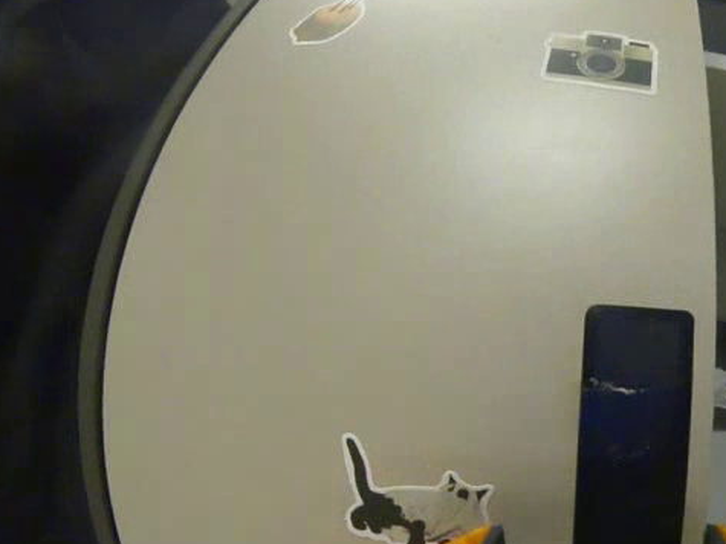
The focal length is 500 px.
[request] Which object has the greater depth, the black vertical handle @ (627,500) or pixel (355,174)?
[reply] pixel (355,174)
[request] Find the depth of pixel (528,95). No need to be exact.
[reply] 176 mm
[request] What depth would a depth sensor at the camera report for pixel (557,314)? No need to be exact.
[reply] 147 mm
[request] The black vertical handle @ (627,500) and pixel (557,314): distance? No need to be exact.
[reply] 72 mm
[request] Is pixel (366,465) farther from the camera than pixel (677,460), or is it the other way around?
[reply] pixel (366,465)
